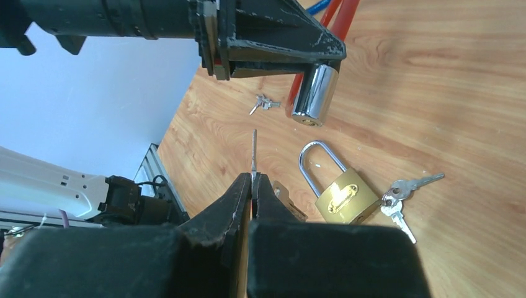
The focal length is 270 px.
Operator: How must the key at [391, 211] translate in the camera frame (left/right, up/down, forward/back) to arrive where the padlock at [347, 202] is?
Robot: left 3.3 centimetres, up 0.4 centimetres and forward 2.0 centimetres
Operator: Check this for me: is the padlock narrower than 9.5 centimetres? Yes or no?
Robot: yes
